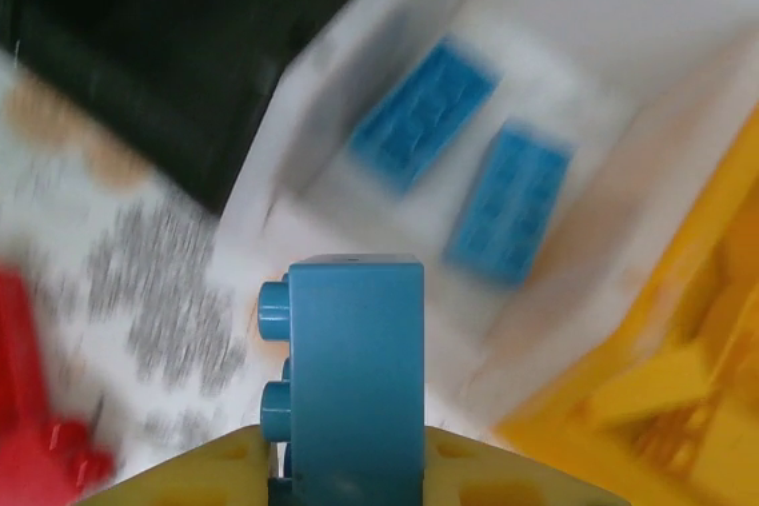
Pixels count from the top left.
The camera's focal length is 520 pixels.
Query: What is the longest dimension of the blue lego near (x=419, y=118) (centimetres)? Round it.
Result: 6
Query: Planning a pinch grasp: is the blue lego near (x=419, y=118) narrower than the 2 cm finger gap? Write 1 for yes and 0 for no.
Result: 0
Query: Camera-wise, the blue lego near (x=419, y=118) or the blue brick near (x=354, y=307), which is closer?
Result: blue brick
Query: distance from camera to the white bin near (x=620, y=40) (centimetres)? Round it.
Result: 22
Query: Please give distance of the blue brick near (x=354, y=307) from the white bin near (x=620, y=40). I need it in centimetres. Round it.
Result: 21
